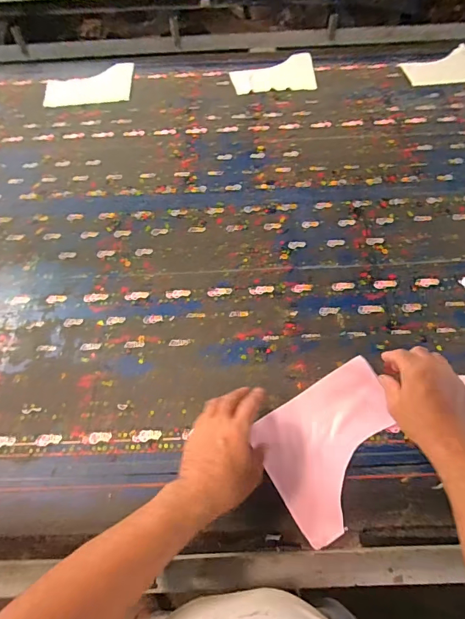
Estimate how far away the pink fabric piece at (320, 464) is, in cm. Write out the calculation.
Edge pixels: (278, 492), (392, 417)
Actual size ≈ 20.0 cm
Apparent size = √((392 − 278)² + (492 − 417)²) = 136 px
Focal length ≈ 380 px
Distance = focal length × actual size ÷ apparent size = 380 × 20.0 ÷ 136 = 55.9 cm
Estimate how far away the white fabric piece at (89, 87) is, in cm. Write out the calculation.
Edge pixels: (45, 91), (132, 81)
Actual size ≈ 24.1 cm
Apparent size = √((132 − 45)² + (91 − 81)²) = 88 px
Distance = focal length × actual size ÷ apparent size = 380 × 24.1 ÷ 88 = 104.1 cm
